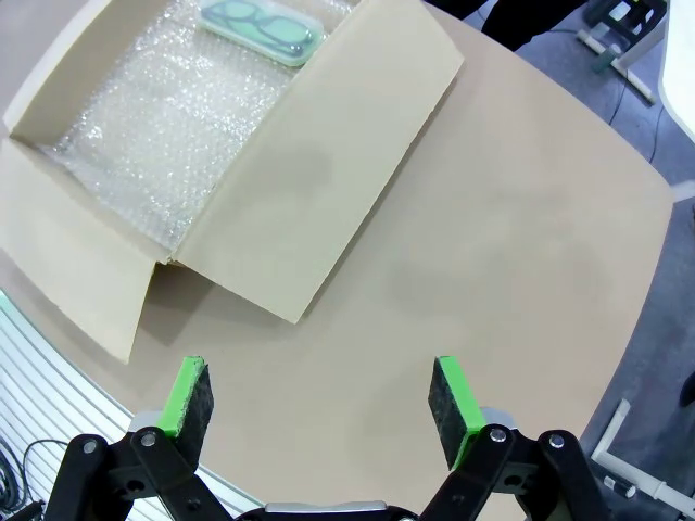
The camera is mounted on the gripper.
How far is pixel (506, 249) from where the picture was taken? 38.5 centimetres
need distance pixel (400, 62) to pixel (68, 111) 36.3 centimetres
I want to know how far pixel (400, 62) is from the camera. 33.3 centimetres
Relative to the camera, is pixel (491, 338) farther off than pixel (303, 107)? yes
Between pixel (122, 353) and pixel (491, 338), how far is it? 35.4 centimetres
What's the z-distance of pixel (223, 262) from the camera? 29.9 centimetres
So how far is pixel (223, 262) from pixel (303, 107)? 13.8 centimetres
